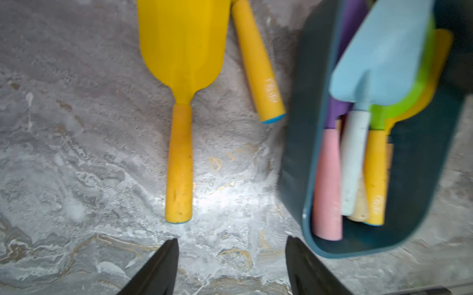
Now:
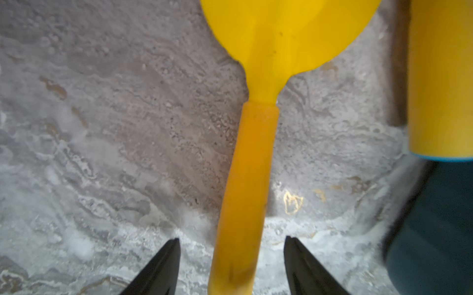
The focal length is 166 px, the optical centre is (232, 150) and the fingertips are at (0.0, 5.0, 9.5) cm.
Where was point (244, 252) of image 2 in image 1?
[180, 182]
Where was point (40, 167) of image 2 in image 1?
[51, 154]
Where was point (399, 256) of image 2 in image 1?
[283, 189]
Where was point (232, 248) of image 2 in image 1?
[174, 181]
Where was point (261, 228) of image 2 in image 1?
[191, 170]
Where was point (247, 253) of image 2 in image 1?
[183, 182]
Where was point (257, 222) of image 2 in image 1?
[186, 164]
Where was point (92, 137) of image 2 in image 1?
[87, 132]
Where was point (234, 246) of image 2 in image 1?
[174, 179]
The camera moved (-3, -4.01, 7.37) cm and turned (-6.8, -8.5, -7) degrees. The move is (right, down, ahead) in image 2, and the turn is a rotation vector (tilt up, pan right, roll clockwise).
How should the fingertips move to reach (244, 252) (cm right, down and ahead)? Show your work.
Same point in image 1: (180, 182)
Lens distortion: small
Without the rotation = (180, 182) rotated by (6.8, 8.5, 7) degrees = (204, 156)
Parallax in y = 156 − 252 = -96 px
Pixels from centre = 156 − 150 = 6 px
Depth = (focal length × move down − pixels from centre × move ahead) ÷ parallax = (166 × (-4.01) − 6 × 7.37) ÷ (-96) = (-665.66 − 44.22) ÷ (-96) = -709.88 ÷ (-96) = 7.4 cm
Right of the camera ≈ 0.5 cm
Down from the camera ≈ 4.3 cm
Offset = (right, down, depth) − fingertips = (0.5, 4.3, 7.4) − (0.0, 5.0, 9.5) = (0.5, -0.7, -2.1) cm
Between the fingers? maybe
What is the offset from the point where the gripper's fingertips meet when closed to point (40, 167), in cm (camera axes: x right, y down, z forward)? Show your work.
Same point in image 1: (51, 154)
Lens distortion: small
Without the rotation = (51, 154) rotated by (6.8, 8.5, 7) degrees = (98, 117)
Parallax in x = 98 − 40 = 58 px
Pixels from centre = 98 − 232 = -134 px
Depth = (focal length × move right − pixels from centre × move ahead) ÷ parallax = (166 × (-3) − (-134) × 7.37) ÷ 58 = (-498 − (-987.58)) ÷ 58 = 489.58 ÷ 58 = 8.4 cm
Right of the camera = (x − centre x) × depth ÷ focal length = (40 − 232) × 8.4 ÷ 166 = -9.7 cm
Down from the camera = (y − centre y) × depth ÷ focal length = (167 − 150) × 8.4 ÷ 166 = 0.9 cm
Offset = (right, down, depth) − fingertips = (-9.7, 0.9, 8.4) − (0.0, 5.0, 9.5) = (-9.7, -4.1, -1.1) cm
Between the fingers? no
